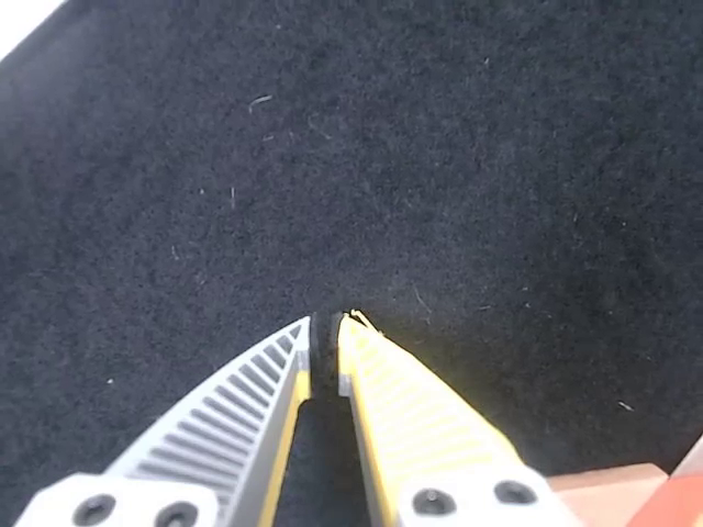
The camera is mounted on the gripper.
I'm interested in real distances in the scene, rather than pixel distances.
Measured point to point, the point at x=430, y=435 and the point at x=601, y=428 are 0.08 metres apart.
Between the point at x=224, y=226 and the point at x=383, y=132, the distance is 0.05 metres.
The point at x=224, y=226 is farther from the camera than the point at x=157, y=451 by 0.05 metres.
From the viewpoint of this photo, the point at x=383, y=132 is 0.13 metres away.
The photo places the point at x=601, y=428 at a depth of 0.14 metres.
